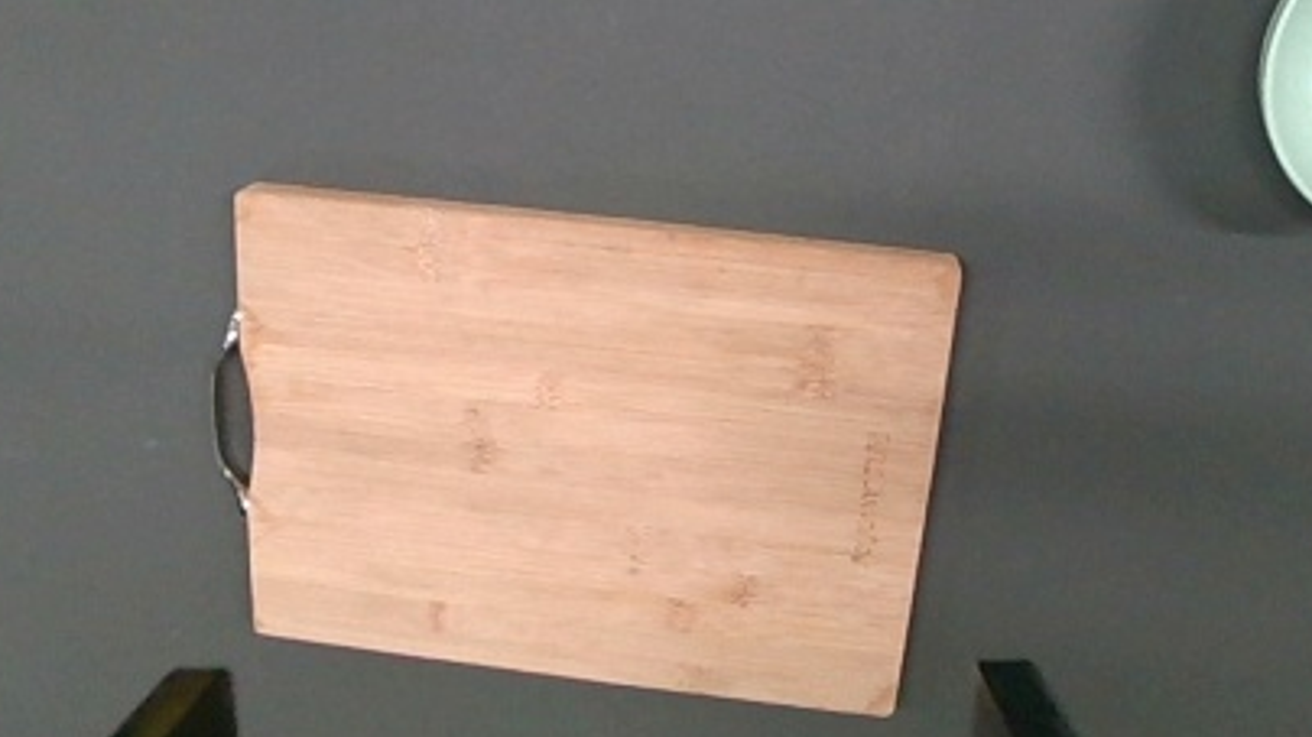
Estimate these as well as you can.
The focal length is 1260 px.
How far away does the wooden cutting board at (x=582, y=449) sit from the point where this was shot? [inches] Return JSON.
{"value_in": 23.6}
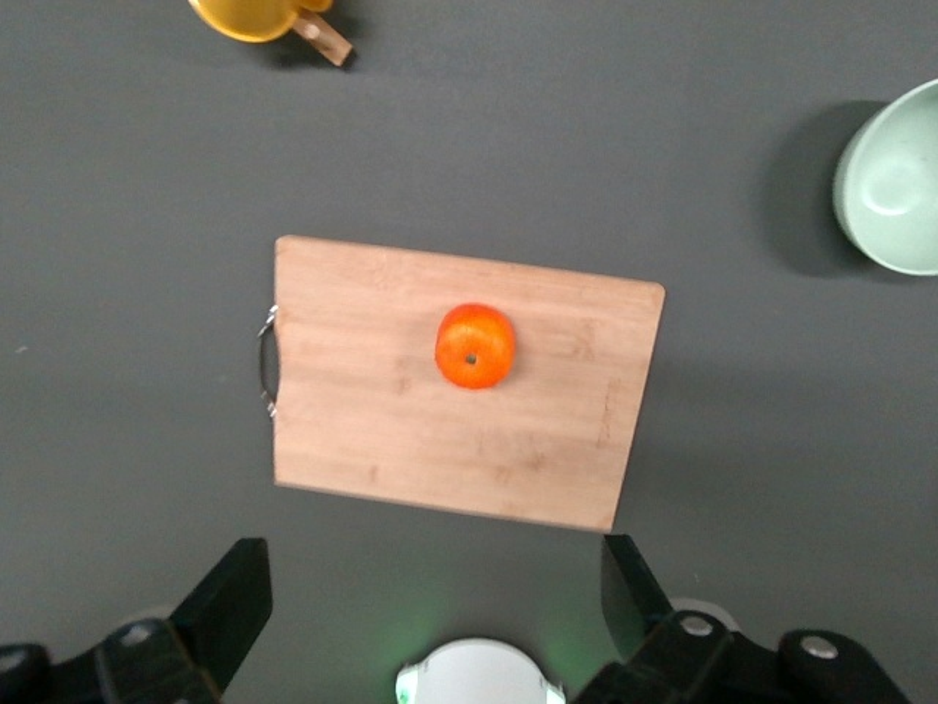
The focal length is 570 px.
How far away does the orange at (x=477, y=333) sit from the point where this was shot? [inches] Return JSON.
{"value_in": 17.3}
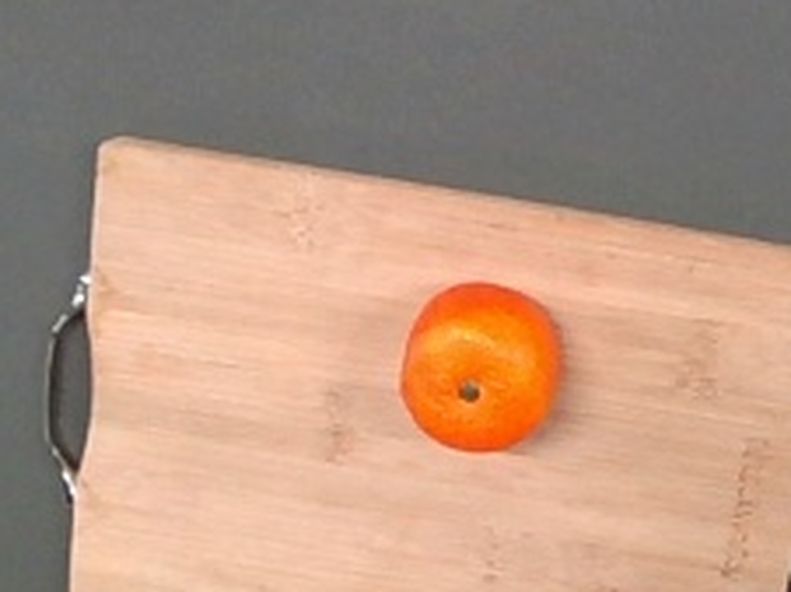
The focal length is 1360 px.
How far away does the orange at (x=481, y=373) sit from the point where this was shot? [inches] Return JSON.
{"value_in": 21.5}
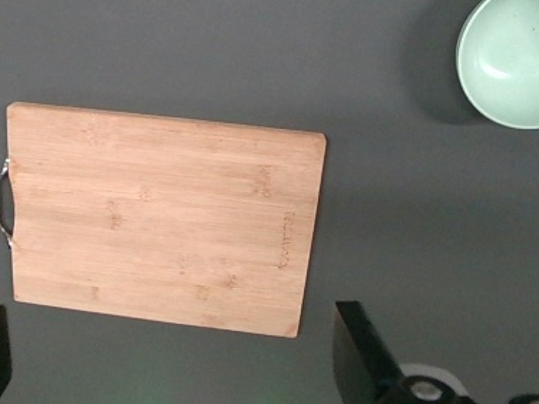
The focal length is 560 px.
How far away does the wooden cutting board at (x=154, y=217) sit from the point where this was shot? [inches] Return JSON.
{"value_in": 23.6}
